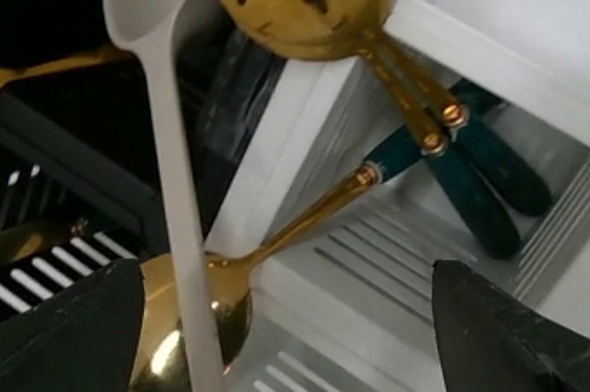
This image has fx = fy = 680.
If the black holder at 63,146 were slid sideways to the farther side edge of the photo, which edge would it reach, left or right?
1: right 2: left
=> 1
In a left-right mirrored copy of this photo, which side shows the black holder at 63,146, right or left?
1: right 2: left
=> 1
